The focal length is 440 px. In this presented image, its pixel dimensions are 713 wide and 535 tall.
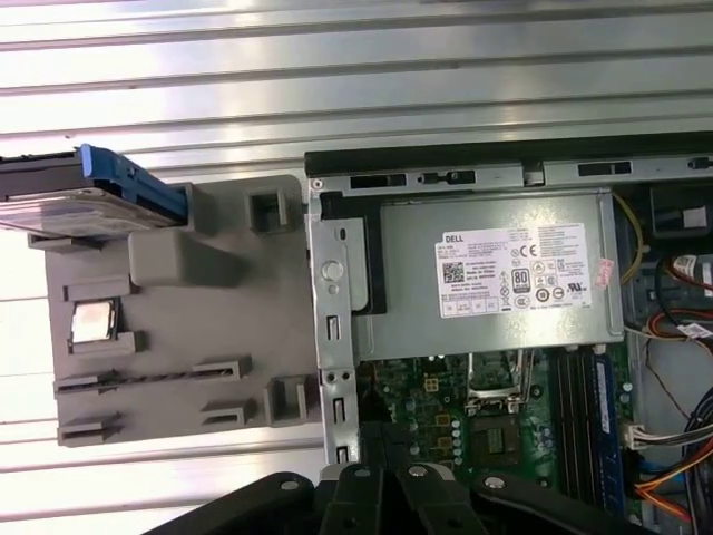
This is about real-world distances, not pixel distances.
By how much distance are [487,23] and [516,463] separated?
37.8cm

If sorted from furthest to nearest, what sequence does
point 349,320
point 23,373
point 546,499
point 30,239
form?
point 23,373
point 30,239
point 349,320
point 546,499

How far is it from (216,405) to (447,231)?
243 millimetres

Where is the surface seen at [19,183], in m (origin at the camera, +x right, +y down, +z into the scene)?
(-0.170, -0.046, 0.221)

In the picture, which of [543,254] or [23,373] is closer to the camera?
[543,254]

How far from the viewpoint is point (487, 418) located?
0.357m

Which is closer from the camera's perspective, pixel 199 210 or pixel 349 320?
pixel 349 320

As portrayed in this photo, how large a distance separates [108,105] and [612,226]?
0.397m

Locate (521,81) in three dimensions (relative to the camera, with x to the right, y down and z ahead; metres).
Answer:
(0.148, -0.170, 0.387)

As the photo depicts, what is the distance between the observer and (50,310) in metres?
0.363

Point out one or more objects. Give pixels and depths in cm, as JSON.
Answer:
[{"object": "disk", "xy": [89, 195], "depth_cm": 22.9}]

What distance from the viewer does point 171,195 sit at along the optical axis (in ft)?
1.014

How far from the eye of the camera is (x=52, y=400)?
0.367 meters

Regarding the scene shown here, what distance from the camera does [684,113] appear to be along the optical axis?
389mm

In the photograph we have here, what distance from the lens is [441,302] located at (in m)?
0.220

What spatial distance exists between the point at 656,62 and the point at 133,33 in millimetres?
464

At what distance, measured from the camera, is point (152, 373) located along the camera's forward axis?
0.363 meters

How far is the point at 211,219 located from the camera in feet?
1.196
